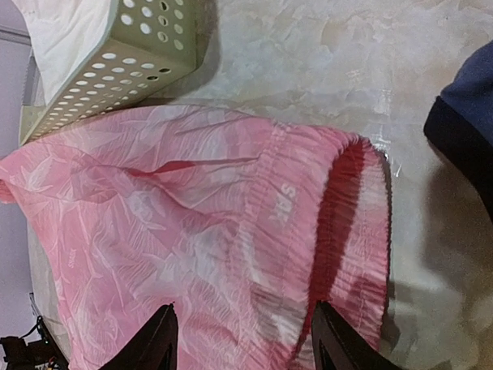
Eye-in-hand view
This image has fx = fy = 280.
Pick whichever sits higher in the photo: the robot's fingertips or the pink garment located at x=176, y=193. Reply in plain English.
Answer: In the photo, the pink garment located at x=176, y=193 appears higher than the robot's fingertips.
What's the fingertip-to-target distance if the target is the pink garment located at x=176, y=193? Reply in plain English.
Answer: The pink garment located at x=176, y=193 is located 121 mm from the end effector's fingertips.
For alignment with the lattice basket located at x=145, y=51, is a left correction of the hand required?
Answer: Yes
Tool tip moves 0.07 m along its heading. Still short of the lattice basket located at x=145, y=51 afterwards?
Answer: Yes
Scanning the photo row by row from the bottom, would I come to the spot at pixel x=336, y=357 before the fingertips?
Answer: Yes.
